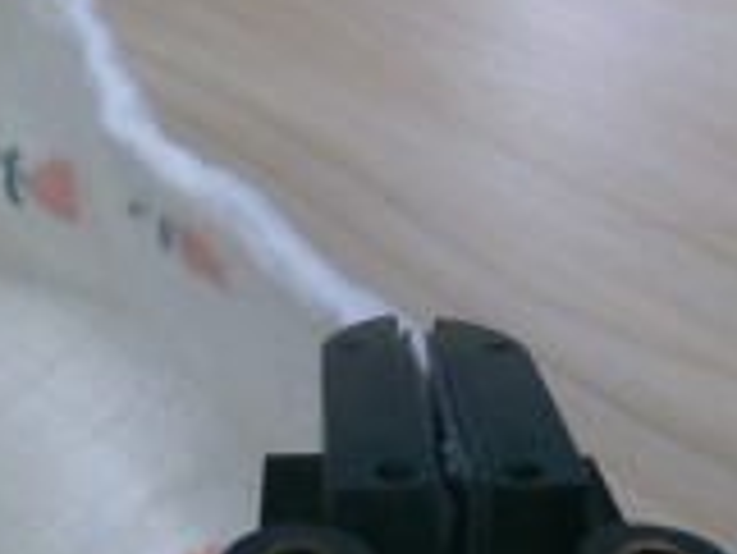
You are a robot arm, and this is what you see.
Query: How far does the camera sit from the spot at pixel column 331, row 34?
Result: ~31.9 centimetres
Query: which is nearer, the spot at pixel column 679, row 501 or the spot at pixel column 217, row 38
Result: the spot at pixel column 679, row 501
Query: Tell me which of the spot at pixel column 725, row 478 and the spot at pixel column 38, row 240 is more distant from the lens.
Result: the spot at pixel column 38, row 240
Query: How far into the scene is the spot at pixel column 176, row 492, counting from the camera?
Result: ~20.8 centimetres
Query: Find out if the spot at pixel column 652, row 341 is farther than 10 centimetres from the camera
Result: yes
